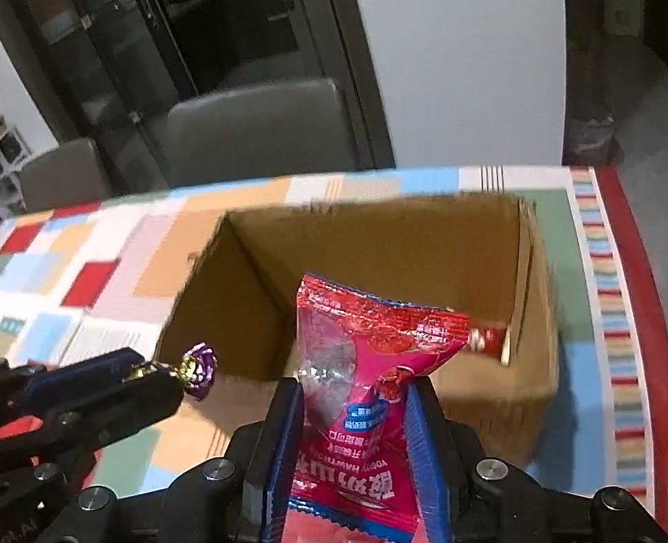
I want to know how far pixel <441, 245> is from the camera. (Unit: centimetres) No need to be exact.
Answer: 31 centimetres.
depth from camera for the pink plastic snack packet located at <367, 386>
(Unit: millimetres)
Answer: 116 millimetres.
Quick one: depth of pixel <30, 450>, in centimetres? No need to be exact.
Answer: 9 centimetres.
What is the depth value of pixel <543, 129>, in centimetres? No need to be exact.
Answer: 122 centimetres.
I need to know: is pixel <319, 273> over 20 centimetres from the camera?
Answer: Yep.
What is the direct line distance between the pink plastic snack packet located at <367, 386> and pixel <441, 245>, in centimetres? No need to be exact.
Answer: 21 centimetres.
